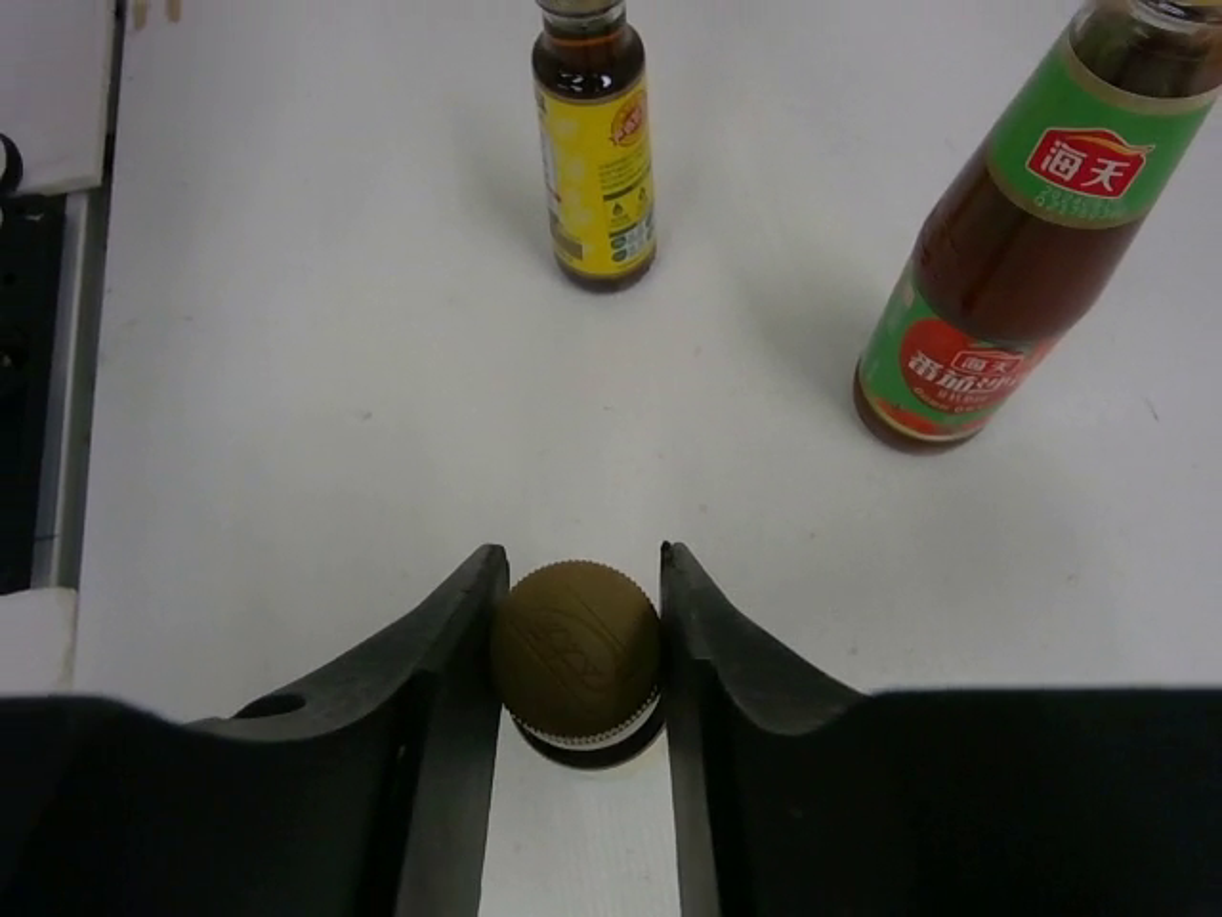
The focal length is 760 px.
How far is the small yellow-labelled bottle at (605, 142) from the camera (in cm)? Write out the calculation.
Actual size ≈ 3.7 cm
Opposite edges: (543, 147), (649, 140)
Size in pixels = √((649 − 543)² + (147 − 140)²) = 106 px
Depth = focal length × actual size ÷ size in pixels = 760 × 3.7 ÷ 106 = 26.5 cm
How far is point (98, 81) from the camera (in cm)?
38.6
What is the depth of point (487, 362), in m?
0.314
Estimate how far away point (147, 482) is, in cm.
30.0
